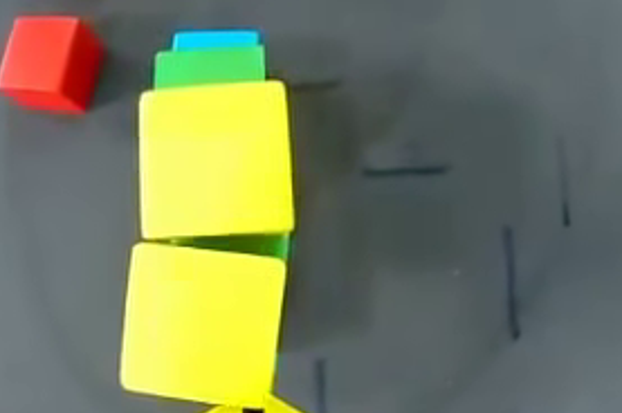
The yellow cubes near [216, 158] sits 0.091 m from the camera.
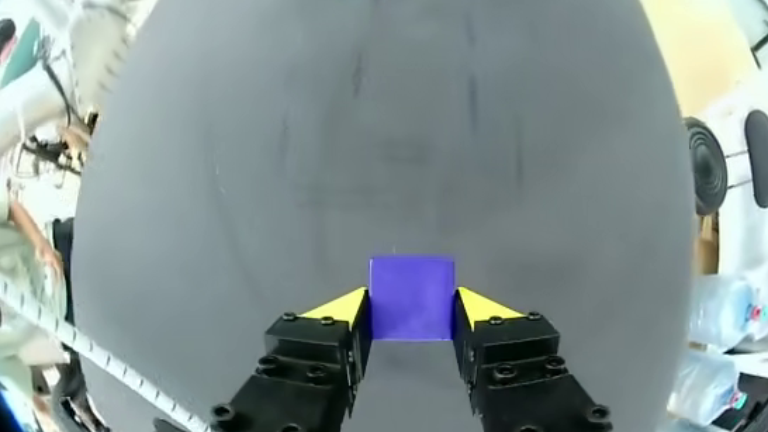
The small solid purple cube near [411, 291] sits 0.097 m from the camera.
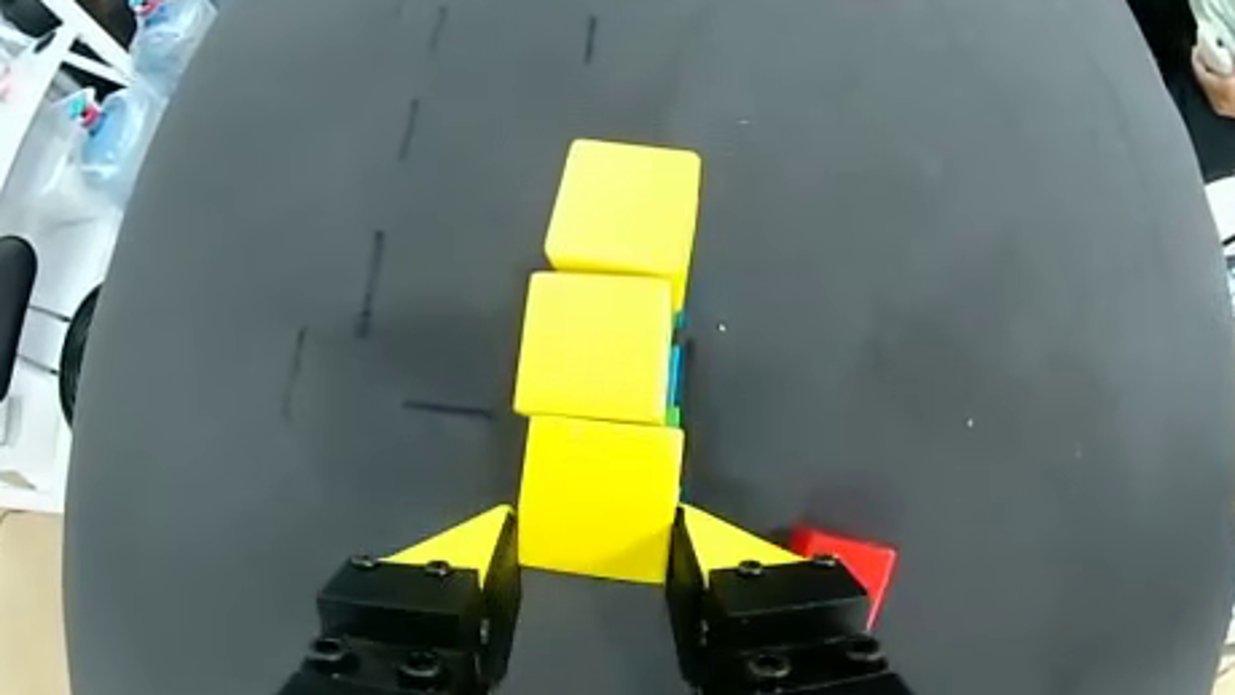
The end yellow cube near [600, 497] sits 0.106 m from the camera.
